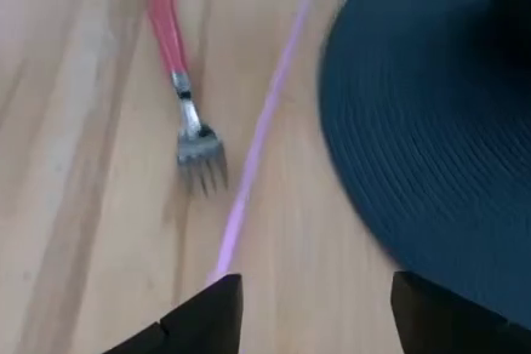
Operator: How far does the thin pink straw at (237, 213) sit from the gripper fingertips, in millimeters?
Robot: 106 mm
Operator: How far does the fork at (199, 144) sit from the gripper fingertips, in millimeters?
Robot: 142 mm
